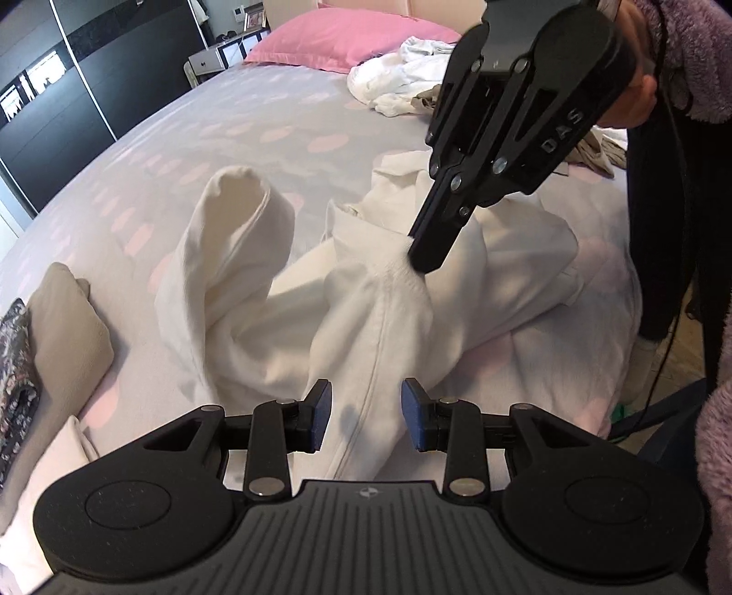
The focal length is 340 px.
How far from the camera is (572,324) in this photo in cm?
27.4

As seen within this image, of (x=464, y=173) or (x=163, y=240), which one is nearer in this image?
(x=464, y=173)

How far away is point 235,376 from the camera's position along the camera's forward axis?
16.7 cm

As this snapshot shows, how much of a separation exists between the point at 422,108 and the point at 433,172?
41.4cm

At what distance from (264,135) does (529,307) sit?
0.608 m

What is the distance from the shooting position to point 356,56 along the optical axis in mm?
799

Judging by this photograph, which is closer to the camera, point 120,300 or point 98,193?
point 120,300

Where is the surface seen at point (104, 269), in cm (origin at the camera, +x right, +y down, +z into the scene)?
(-45.6, -6.3, 45.5)

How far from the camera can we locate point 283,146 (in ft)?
1.840

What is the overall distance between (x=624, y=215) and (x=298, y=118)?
634mm

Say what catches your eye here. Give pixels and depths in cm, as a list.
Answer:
- pink pillow (347, 42): 81.5 cm
- crumpled cream-white garment (367, 292): 17.6 cm

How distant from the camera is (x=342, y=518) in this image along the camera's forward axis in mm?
52

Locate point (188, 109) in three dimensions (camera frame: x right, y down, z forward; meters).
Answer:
(-0.665, -0.723, 0.974)

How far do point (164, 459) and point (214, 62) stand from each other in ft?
6.966

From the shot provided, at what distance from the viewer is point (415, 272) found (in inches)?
6.59

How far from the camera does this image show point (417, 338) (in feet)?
0.572

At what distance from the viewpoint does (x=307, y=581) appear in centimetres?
3.8

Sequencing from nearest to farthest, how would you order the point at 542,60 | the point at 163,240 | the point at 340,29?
the point at 542,60, the point at 163,240, the point at 340,29
